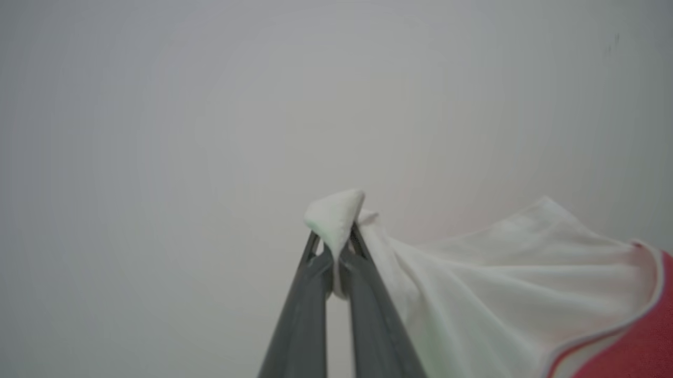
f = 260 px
Q: Give the depth of the spot at pixel 137,196 relative to the camera. In centimeters, please. Format: JSON
A: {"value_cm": 39.2}
Q: How far off is the spot at pixel 186,168 from the spot at pixel 137,196, in centimeters? Format: JSON
A: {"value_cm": 8.5}
Q: How far away from the viewer does the spot at pixel 487,25 sit, in centimeters? Format: JSON
A: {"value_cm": 43.1}
Q: If I'm looking through this camera, how far away is the spot at pixel 534,77, in centimeters? Format: JSON
A: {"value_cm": 43.4}
Q: Estimate the true distance between the spot at pixel 147,40 and the spot at pixel 342,26. In centimeters, please. Format: JSON
A: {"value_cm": 32.0}
